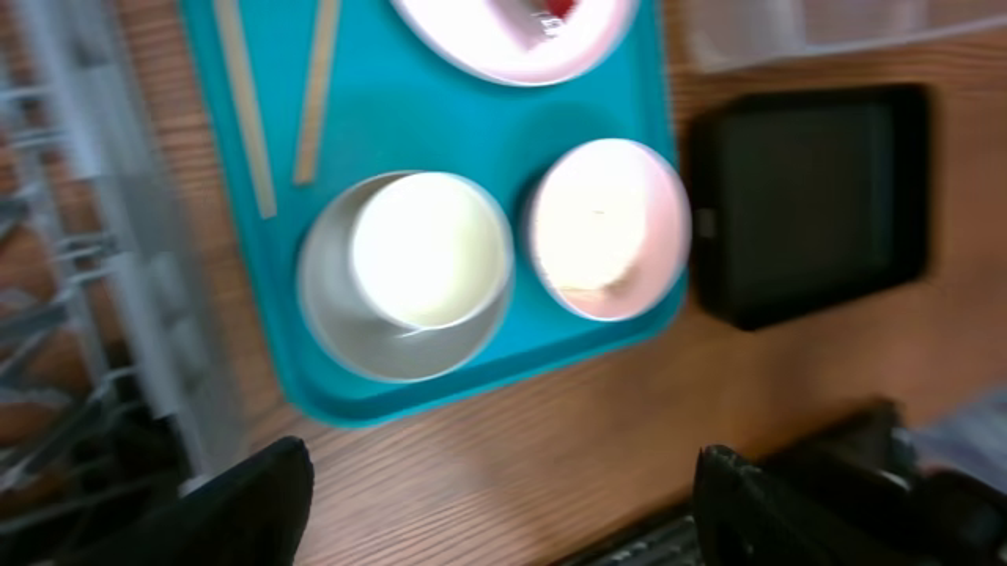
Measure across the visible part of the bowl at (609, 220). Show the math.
True size ≈ 12.4 cm
Edge pixels: (596, 140), (621, 319)
Size in pixels = √((621 − 596)² + (319 − 140)²) = 181 px
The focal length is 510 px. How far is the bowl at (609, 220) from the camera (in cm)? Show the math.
Depth = focal length × true size / size in pixels = 510 × 12.4 / 181 = 34.9 cm
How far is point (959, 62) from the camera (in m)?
0.54
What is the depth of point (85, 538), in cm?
25.0
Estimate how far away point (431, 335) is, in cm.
32.0
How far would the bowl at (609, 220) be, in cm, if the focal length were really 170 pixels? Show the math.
Depth = focal length × true size / size in pixels = 170 × 12.4 / 181 = 11.6 cm
